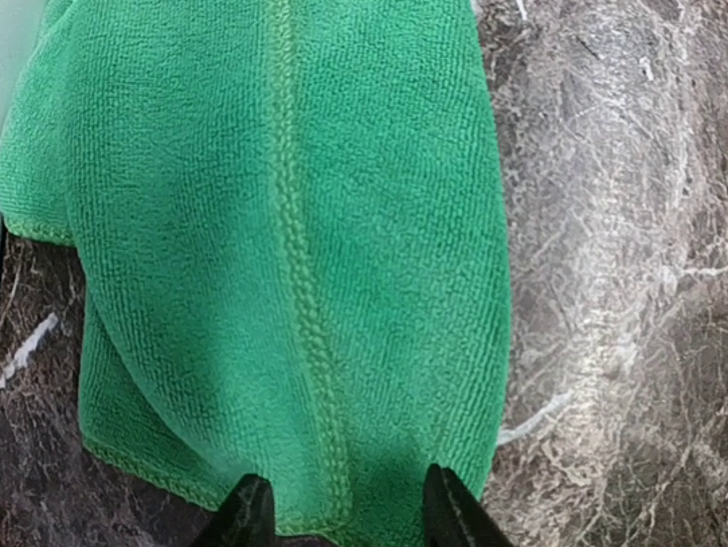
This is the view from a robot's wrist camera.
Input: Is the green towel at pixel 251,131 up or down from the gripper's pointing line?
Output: Up.
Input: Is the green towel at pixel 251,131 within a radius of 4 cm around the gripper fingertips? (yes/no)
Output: No.
